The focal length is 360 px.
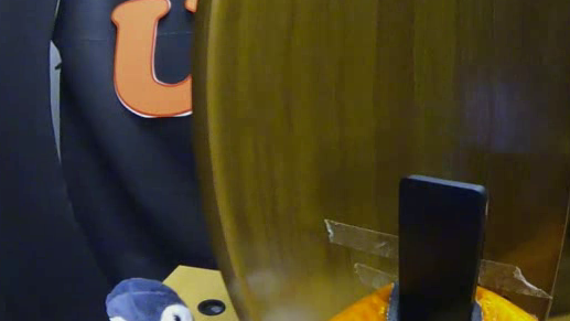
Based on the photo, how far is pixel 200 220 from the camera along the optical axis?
778mm

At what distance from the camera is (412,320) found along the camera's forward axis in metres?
0.116

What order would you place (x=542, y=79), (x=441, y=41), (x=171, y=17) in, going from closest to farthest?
(x=542, y=79), (x=441, y=41), (x=171, y=17)

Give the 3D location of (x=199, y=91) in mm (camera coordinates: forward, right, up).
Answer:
(272, -71, 58)

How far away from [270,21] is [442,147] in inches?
5.42

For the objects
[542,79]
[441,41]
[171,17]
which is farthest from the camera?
[171,17]

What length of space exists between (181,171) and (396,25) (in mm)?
678

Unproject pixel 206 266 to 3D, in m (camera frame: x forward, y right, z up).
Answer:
(0.814, -0.209, -0.280)

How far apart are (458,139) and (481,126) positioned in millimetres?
12

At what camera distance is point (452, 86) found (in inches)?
5.05

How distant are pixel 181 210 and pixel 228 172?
1.821 feet

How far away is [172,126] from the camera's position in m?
0.729

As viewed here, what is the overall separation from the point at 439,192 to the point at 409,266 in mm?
34

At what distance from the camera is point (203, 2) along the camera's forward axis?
0.255 m

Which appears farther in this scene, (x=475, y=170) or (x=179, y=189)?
(x=179, y=189)

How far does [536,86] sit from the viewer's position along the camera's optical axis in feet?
0.336

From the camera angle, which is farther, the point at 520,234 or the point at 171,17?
the point at 171,17

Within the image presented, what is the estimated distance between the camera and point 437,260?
0.105m

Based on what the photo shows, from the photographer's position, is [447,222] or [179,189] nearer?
[447,222]

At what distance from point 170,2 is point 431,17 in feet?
2.311

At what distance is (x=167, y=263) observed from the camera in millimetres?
832

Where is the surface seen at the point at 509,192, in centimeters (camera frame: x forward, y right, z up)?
(11.9, 8.8, -1.6)

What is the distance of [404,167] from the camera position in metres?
0.151
